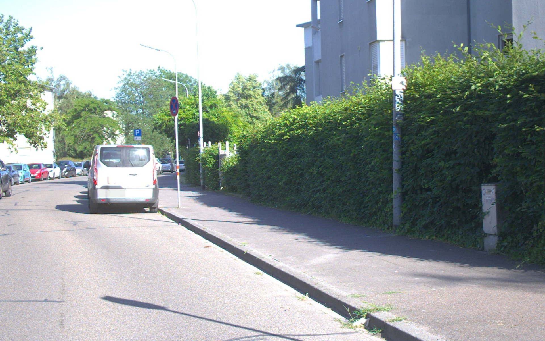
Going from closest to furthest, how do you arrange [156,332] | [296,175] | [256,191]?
[156,332]
[296,175]
[256,191]

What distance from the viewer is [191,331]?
858 cm

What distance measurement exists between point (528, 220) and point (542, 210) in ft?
1.35

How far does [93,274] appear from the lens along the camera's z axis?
12.8 meters

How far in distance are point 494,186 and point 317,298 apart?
11.4 ft

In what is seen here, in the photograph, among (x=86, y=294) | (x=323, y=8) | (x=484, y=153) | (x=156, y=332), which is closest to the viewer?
(x=156, y=332)

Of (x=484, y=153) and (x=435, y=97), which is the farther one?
(x=435, y=97)

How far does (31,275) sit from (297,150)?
40.4 feet

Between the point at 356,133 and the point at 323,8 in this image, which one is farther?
the point at 323,8

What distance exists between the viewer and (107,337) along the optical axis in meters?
8.33

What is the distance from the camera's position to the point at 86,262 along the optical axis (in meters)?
14.2

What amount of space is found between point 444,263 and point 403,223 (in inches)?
162

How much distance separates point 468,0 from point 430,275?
78.4 ft

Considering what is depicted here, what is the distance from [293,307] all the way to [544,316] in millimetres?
2727

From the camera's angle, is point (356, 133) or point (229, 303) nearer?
point (229, 303)

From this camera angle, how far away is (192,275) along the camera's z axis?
1256 centimetres

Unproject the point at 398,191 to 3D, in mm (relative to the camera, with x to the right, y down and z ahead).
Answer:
(2187, 411, 16656)

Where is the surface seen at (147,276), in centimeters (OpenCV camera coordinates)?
(-159, 140, 1254)

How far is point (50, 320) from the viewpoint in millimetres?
9209

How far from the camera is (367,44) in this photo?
116ft

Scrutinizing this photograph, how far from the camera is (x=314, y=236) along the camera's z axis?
1666 cm

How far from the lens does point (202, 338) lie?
8.29m

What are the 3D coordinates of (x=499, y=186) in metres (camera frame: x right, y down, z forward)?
(2.99, 0.25, 12.70)
